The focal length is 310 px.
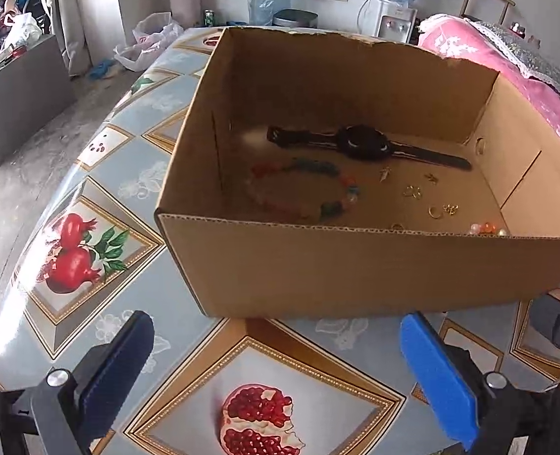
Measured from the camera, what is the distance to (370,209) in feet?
0.837

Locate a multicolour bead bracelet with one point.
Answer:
(303, 191)

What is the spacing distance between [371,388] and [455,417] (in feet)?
0.403

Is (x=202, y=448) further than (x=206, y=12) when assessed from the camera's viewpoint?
No

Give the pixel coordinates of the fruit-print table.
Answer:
(115, 137)

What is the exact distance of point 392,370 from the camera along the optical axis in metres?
0.179

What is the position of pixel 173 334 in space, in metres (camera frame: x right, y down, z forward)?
(-0.071, 0.072, 0.187)

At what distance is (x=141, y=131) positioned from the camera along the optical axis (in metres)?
0.308

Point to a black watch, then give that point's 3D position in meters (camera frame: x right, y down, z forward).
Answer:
(365, 142), at (0.085, -0.085, 0.286)

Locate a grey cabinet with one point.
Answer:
(21, 97)

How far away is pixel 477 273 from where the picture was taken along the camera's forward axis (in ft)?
0.459

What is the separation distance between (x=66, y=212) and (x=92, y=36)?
1744 mm

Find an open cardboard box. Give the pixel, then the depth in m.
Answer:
(372,266), 0.129 m

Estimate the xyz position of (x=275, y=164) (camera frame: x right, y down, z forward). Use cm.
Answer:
(-0.4, -5.8, 27.3)

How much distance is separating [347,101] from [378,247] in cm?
22.2

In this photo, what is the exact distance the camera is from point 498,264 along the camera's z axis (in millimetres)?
131

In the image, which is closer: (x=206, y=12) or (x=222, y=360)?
(x=222, y=360)

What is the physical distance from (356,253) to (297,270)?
0.029 m

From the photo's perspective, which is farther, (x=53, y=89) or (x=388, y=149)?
(x=53, y=89)

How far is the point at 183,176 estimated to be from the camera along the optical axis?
5.32 inches

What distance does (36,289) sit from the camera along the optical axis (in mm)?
193

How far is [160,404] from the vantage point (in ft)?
0.520
